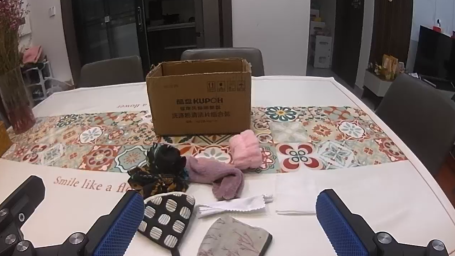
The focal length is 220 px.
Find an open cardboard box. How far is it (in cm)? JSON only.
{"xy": [199, 100], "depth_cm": 48.3}
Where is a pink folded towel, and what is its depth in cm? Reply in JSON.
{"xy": [245, 154], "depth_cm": 40.2}
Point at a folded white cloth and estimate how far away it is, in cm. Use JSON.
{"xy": [295, 199], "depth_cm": 35.1}
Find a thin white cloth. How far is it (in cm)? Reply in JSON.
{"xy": [234, 205], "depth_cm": 33.7}
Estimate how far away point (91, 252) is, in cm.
5.8
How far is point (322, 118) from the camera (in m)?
0.594
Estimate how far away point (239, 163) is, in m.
0.402
